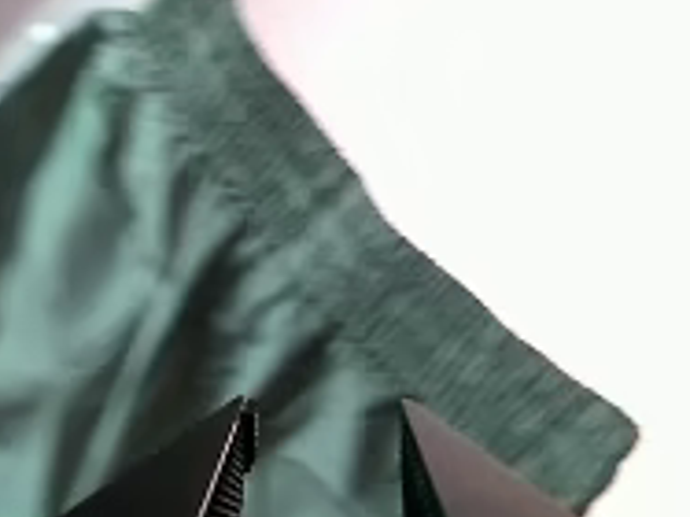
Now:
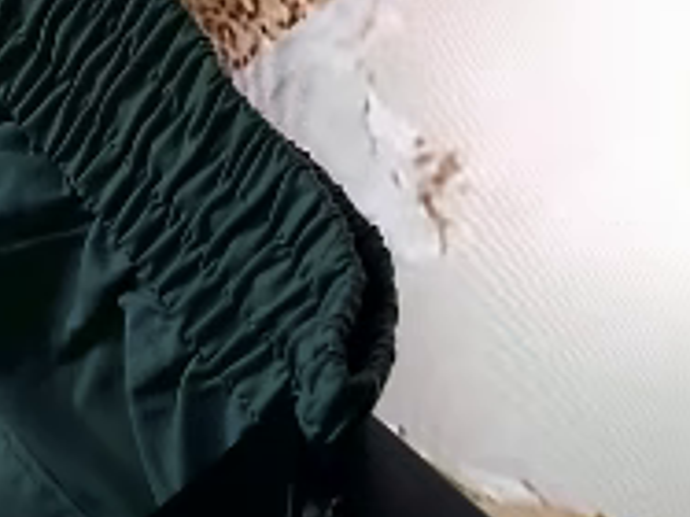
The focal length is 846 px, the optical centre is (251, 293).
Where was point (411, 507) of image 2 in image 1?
on the gripper
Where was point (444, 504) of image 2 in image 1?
on the gripper
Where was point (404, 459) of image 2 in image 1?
on the gripper
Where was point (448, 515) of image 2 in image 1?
on the gripper
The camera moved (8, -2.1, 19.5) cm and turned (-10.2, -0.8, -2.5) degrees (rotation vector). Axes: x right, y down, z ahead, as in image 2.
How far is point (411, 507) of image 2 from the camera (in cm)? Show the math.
Match in image 1: it moves with the camera, so can't triangulate
Depth by eye ≈ 11.6 cm
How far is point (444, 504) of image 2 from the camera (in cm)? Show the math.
Match in image 1: it moves with the camera, so can't triangulate
Depth by eye ≈ 11.8 cm
